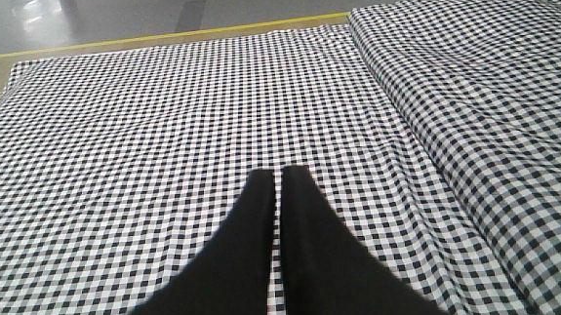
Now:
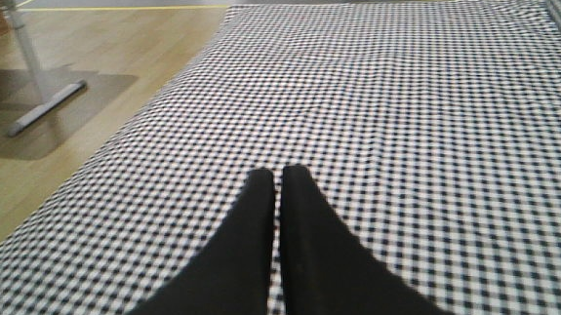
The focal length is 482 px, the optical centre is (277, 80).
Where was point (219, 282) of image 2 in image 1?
on the gripper
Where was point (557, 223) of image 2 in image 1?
hidden
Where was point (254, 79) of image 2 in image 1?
[30, 166]
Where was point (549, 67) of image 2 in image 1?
[355, 102]
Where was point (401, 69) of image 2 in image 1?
[210, 125]
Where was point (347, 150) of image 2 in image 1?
[137, 255]
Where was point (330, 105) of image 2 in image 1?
[123, 190]
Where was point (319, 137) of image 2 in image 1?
[104, 242]
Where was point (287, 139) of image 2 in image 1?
[61, 254]
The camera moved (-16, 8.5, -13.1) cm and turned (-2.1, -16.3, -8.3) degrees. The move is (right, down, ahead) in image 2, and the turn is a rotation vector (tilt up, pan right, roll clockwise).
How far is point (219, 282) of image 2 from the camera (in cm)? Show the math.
Match in image 1: it moves with the camera, so can't triangulate
Depth: about 7.1 cm
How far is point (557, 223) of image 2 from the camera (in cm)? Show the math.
Match in image 1: hidden, so can't triangulate
Depth: about 68.5 cm
